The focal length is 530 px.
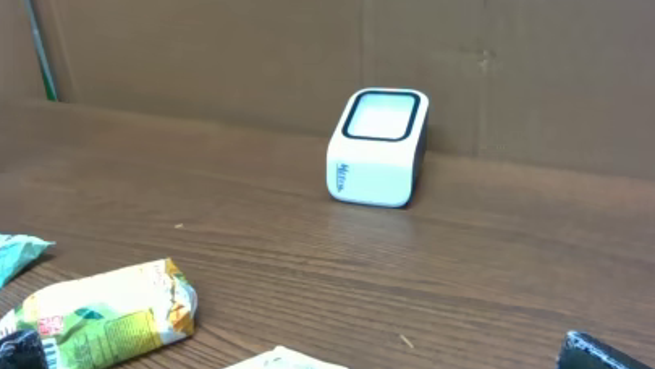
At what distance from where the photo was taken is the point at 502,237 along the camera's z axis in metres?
0.482

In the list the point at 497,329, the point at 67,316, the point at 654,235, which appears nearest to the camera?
the point at 67,316

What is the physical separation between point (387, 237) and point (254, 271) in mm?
127

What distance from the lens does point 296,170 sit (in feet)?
2.082

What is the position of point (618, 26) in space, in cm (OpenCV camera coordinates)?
(28.4, -15.5, 52.3)

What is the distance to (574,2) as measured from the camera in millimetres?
531

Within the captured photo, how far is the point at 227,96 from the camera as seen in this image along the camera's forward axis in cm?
80.5

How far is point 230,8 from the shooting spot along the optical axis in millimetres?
734

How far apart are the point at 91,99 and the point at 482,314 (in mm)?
871

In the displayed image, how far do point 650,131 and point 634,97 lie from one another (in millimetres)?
39

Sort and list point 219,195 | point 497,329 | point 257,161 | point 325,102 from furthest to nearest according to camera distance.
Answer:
point 325,102
point 257,161
point 219,195
point 497,329

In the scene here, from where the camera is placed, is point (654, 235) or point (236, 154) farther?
point (236, 154)

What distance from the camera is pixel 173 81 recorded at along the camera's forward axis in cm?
85.5

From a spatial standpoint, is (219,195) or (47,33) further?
(47,33)

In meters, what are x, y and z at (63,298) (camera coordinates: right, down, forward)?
(-0.181, 0.078, 0.350)

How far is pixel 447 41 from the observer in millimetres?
607

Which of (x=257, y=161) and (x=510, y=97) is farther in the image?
(x=257, y=161)

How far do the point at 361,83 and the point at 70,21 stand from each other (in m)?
0.599

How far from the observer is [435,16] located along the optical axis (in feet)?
1.972

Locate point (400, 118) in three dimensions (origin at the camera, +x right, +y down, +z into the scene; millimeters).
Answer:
(75, -69, 553)

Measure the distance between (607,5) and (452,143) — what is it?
220mm

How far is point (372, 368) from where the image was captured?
0.349 metres

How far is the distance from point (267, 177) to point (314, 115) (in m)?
0.155
